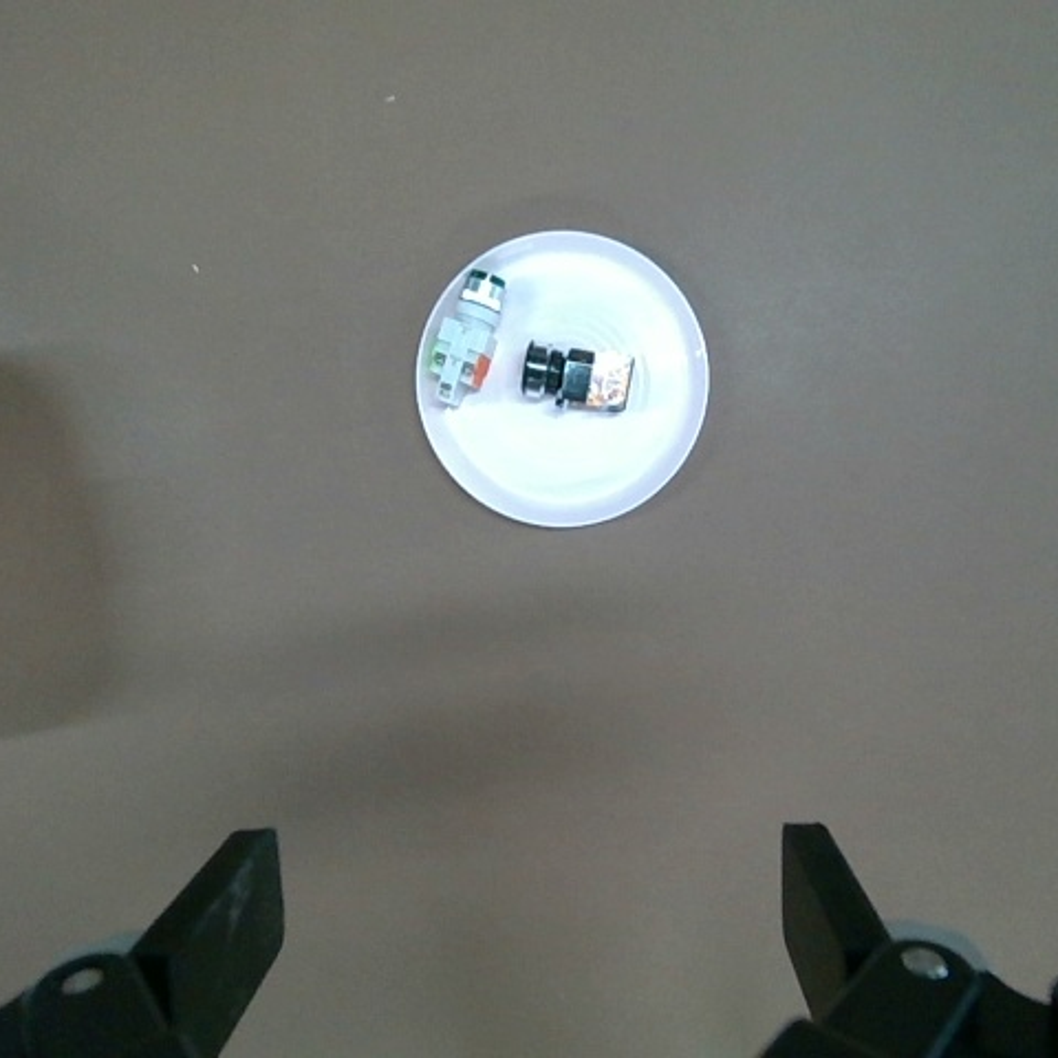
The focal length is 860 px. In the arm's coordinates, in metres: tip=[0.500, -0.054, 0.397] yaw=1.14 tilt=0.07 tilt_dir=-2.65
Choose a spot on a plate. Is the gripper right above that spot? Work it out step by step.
Plate: pixel (545, 463)
Spot straight below the gripper: (597, 577)
Offset right in the image ≈ -0.033 m
Offset up in the image ≈ 0.074 m
Image right, in the arm's axes = (cos(yaw), sin(yaw)) = (cos(1.14), sin(1.14)) = (0.418, 0.909)
Image up, in the arm's axes = (-sin(yaw), cos(yaw)) = (-0.909, 0.418)
Move = offset right × image right + offset up × image up = -0.033 × (0.418, 0.909) + 0.074 × (-0.909, 0.418) = (-0.081, 0.001) m
Goal = tip + move = (0.500, -0.054) + (-0.081, 0.001) = (0.419, -0.053) m
Distance to move = √((-0.081)² + 0.001²) = 0.081 m
Lined up (within 0.02 m)? 0.081 ≥ 0.02, so no
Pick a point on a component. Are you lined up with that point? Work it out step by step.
Component: pixel (461, 353)
Spot straight below the gripper: (597, 577)
Offset right in the image ≈ -0.080 m
Offset up in the image ≈ 0.141 m
Image right, in the arm's axes = (cos(yaw), sin(yaw)) = (cos(1.14), sin(1.14)) = (0.418, 0.909)
Image up, in the arm's axes = (-sin(yaw), cos(yaw)) = (-0.909, 0.418)
Move = offset right × image right + offset up × image up = -0.080 × (0.418, 0.909) + 0.141 × (-0.909, 0.418) = (-0.162, -0.014) m
Goal = tip + move = (0.500, -0.054) + (-0.162, -0.014) = (0.338, -0.068) m
Distance to move = √((-0.162)² + (-0.014)²) = 0.163 m
Lined up (within 0.02 m)? 0.163 ≥ 0.02, so no
